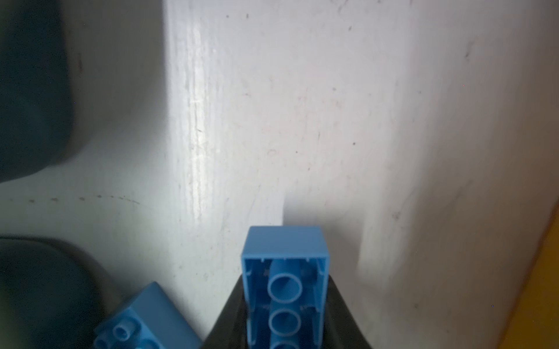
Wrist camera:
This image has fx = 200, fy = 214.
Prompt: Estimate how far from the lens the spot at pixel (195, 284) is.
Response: 12.2 centimeters

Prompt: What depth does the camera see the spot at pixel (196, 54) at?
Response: 9.3 centimeters

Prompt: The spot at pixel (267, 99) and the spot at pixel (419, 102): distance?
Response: 7.0 centimeters

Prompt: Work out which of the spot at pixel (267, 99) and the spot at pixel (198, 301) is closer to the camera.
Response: the spot at pixel (267, 99)

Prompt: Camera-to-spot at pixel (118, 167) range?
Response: 10.9 centimeters

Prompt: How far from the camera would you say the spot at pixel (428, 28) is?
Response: 8.4 centimeters

